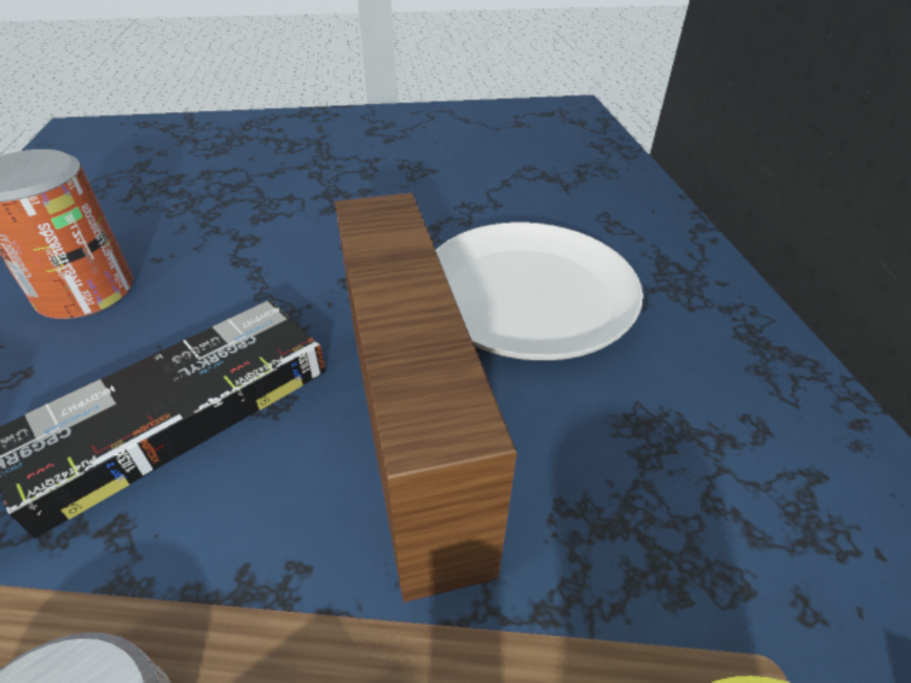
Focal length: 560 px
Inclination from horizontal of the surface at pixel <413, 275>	0°
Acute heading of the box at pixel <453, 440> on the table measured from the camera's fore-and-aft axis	15°
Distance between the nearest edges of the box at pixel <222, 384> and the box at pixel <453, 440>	2.5 centimeters
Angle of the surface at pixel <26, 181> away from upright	88°
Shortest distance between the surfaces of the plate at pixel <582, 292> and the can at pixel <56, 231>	24.3 centimeters
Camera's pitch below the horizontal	43°
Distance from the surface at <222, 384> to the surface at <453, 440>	20.0 centimeters
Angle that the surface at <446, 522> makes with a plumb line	0°
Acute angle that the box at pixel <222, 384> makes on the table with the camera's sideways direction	43°
